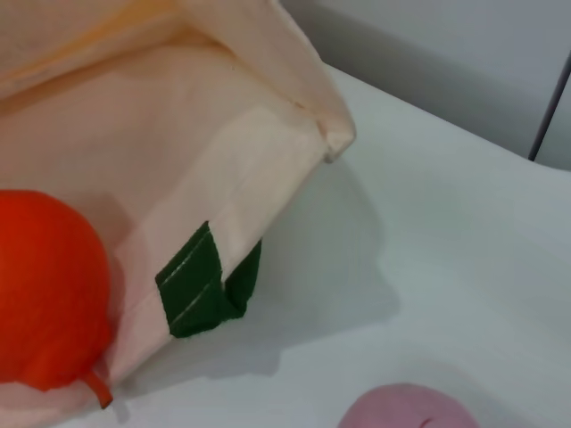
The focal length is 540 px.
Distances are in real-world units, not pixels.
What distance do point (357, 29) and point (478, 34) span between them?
9.0cm

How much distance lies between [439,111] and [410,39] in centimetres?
5.2

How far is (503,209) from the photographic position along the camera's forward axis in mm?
288

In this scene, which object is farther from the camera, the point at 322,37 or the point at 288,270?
the point at 322,37

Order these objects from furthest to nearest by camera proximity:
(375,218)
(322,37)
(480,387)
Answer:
(322,37) > (375,218) > (480,387)

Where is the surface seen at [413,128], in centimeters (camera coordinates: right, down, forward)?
(7.5, -5.3, 33.1)

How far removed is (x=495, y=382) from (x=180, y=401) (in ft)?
0.444

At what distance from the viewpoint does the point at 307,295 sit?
10.32 inches

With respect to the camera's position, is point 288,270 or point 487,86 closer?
point 288,270

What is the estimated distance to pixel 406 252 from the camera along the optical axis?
0.899 ft

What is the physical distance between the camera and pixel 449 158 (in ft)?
1.031

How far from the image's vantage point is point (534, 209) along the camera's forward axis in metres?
0.287

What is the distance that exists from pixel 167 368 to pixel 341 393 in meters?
0.079

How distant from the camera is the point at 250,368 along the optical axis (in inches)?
9.54

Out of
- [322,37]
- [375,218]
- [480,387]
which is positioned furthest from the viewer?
[322,37]

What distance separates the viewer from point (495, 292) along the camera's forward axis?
25.8cm

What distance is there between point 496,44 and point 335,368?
21.0cm

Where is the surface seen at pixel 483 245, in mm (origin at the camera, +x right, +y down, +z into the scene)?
(97, 15, 275)

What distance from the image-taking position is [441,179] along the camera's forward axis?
304mm

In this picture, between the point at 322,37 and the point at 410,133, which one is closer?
the point at 410,133

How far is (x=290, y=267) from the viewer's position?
27.3cm

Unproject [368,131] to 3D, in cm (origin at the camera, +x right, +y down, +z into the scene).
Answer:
(4.7, -5.1, 33.0)

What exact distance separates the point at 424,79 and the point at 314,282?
0.177 m
